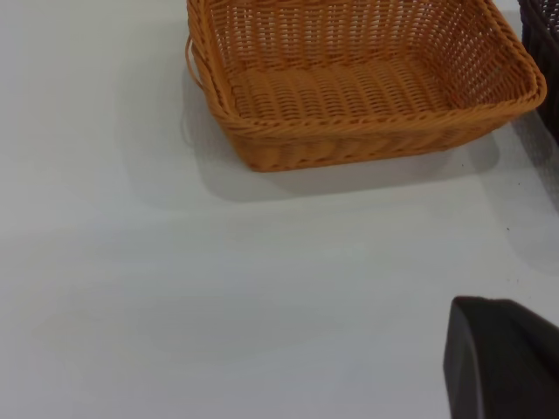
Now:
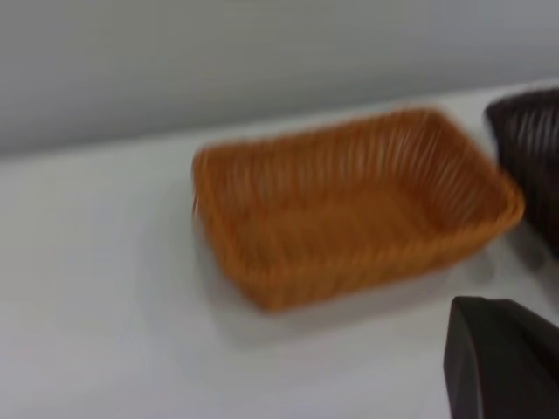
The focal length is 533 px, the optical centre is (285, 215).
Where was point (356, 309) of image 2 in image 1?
[349, 180]
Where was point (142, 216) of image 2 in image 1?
[130, 53]
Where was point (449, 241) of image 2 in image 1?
[461, 117]
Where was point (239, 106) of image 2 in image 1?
out of view
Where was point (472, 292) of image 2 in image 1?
[471, 178]
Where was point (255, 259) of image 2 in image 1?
[249, 116]
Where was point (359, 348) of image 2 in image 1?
[346, 219]
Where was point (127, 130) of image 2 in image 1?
out of view
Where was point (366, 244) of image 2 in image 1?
[369, 115]
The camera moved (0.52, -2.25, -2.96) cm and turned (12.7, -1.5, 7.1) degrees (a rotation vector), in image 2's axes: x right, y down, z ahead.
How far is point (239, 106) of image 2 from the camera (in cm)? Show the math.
Match in image 1: out of view, so can't triangulate
Depth ≈ 77.3 cm
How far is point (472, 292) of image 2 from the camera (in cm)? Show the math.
Match in image 1: (471, 178)
Lens distortion: small
With the camera's turn undone = (471, 178) rotated by (-12.7, 1.5, -7.1) degrees = (489, 273)
Disparity in y = 273 − 292 = -19 px
Pixels from centre = 273 − 215 = 58 px
Depth = (focal length × move down − pixels from centre × move ahead) / disparity = (533 × (-2.25) − 58 × (-2.96)) / (-19) = (-1199.25 − (-171.68)) / (-19) = -1027.57 / (-19) = 54.1 cm
